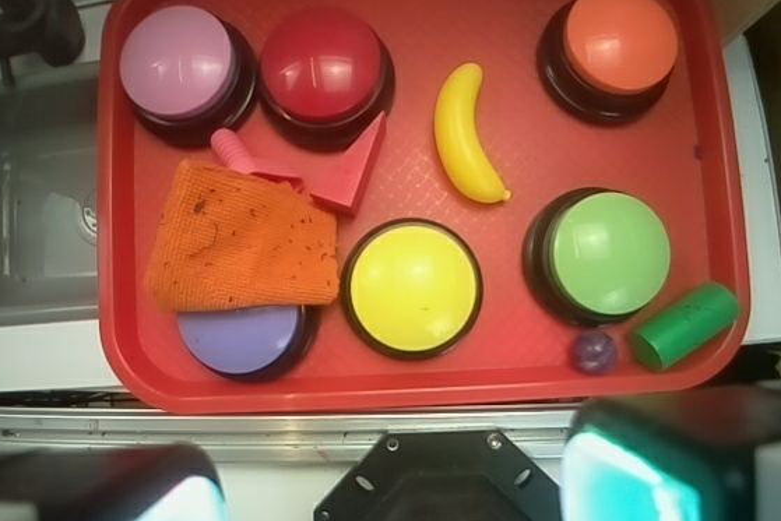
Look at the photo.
> Quick one: is the green cylinder under 1 cm wide?
1. Yes
2. No
2
> How far does the camera sit from the green cylinder?
1. 4 cm
2. 15 cm
3. 27 cm
4. 8 cm
3
> Any idea how far the orange button at (619,38) is from the pink dome button at (182,63)?
1. 26 cm
2. 45 cm
1
